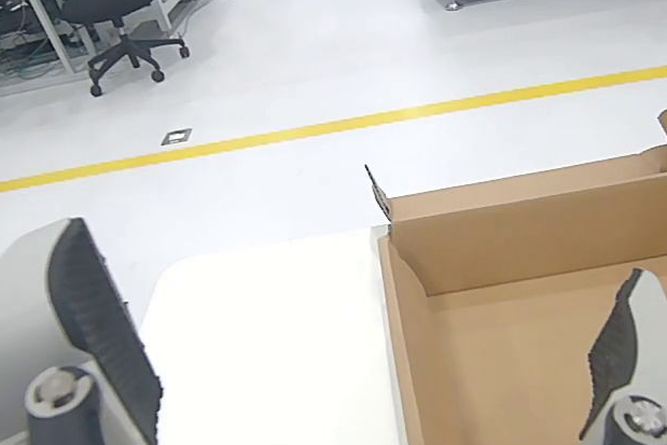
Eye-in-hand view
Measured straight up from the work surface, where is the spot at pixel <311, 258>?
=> 0.000 metres.
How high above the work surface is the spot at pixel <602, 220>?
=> 0.050 metres.
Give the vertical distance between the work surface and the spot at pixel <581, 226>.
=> 0.048 metres.
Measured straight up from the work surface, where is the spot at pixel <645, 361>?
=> 0.235 metres.
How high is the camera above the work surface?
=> 0.318 metres.
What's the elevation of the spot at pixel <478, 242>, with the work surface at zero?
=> 0.046 metres.
